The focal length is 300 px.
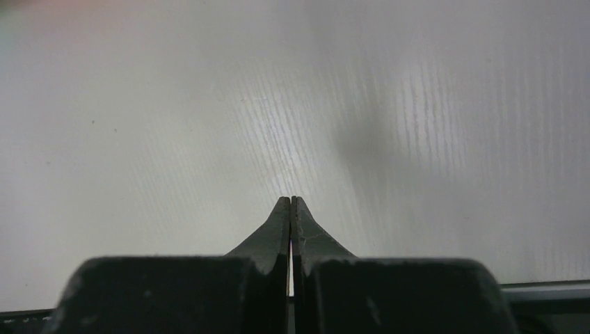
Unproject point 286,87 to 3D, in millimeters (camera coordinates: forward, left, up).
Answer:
(186, 4, 50)

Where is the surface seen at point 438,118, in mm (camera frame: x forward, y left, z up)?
(170, -83, 28)

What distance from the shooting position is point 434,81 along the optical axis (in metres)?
0.164

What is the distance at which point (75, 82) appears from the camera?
224mm

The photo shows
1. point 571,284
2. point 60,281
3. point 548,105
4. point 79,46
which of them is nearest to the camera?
point 548,105

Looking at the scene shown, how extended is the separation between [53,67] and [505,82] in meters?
0.302

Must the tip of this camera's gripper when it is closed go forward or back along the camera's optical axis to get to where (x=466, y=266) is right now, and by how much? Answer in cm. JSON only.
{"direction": "back", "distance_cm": 11.6}

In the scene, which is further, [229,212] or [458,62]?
[229,212]

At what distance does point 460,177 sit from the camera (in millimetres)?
178

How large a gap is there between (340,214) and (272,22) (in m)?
0.129

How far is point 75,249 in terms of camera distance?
11.31 inches

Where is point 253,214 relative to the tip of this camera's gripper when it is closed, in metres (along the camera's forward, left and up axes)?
(0.073, 0.028, -0.018)

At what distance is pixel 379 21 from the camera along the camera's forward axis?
0.161 meters

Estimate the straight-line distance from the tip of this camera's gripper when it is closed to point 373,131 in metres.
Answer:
0.071

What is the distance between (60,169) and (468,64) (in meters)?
0.316

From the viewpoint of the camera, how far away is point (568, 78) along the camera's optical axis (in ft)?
0.489

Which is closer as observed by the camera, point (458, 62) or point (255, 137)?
point (458, 62)

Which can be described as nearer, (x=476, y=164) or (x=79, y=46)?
(x=476, y=164)

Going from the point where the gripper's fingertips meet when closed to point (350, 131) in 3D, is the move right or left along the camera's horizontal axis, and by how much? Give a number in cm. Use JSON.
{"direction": "right", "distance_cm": 3.6}

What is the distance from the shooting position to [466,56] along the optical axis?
0.514 feet

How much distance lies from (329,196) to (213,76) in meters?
0.110

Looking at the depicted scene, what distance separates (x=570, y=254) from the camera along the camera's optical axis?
176mm

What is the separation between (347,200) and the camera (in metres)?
0.201

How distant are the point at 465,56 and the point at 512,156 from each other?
0.203 ft

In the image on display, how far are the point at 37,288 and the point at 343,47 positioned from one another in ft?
1.299

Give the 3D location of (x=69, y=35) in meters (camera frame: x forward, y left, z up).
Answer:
(0.212, 0.159, 0.094)

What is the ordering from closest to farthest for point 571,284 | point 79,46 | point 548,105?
1. point 548,105
2. point 571,284
3. point 79,46
